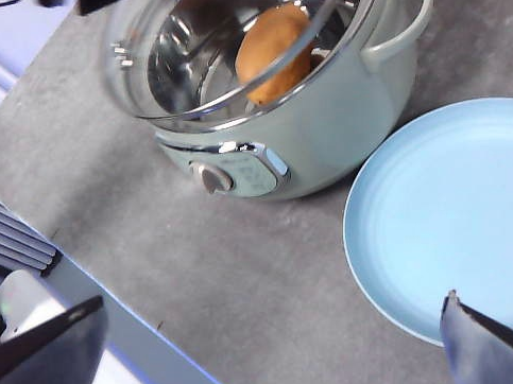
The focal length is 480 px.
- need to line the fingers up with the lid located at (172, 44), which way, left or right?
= left
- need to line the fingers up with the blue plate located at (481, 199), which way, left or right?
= right
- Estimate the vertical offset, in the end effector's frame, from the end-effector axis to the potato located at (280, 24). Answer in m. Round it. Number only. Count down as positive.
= -0.08
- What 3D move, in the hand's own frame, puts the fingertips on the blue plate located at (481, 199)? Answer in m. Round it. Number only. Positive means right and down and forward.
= [0.16, 0.05, 0.24]
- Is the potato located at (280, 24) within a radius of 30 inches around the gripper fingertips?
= yes
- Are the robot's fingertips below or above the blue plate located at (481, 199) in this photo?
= below
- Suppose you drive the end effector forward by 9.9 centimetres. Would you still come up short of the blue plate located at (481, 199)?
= yes
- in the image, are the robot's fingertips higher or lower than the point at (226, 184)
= lower
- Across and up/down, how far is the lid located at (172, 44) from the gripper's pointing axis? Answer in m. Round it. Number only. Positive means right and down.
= [-0.10, -0.06]
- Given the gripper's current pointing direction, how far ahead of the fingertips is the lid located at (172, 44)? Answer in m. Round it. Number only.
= 0.38
